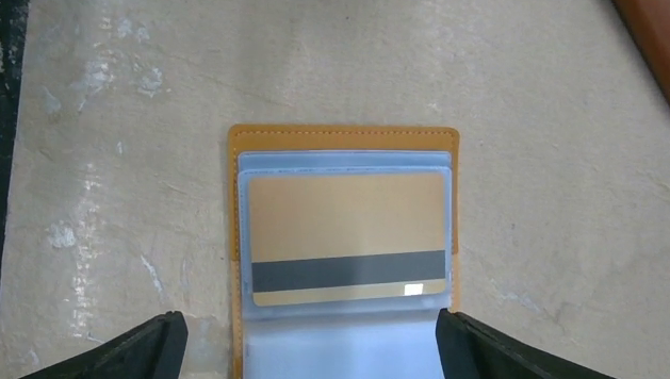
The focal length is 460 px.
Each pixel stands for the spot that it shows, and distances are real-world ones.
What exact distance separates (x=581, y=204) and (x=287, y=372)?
162 mm

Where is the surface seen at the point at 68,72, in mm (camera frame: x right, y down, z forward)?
(-113, -50, 194)

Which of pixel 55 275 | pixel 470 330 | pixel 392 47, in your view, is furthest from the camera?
pixel 392 47

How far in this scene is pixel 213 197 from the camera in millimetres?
202

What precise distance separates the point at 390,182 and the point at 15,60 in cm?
17.1

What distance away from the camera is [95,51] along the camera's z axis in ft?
0.644

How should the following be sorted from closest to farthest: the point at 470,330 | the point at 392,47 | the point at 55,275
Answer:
the point at 470,330
the point at 55,275
the point at 392,47

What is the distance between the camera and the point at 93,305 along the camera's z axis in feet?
0.626

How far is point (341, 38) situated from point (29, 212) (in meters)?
0.155

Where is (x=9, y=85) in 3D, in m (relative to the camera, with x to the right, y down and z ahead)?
(-0.140, -0.045, 0.194)

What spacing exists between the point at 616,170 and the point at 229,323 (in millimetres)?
202

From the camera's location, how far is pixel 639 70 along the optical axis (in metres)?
0.239

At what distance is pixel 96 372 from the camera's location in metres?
0.085

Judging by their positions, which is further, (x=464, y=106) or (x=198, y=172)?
(x=464, y=106)

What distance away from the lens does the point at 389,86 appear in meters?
0.217

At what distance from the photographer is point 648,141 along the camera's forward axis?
0.238m

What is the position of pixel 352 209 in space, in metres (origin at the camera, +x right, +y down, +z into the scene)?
(0.007, 0.009, 0.201)

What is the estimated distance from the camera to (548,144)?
9.01 inches

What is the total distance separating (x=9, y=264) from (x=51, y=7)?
0.361 ft

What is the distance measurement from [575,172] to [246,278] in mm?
166

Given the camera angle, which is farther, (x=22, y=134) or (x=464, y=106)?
(x=464, y=106)

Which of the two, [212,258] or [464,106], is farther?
[464,106]

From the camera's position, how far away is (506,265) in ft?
0.729
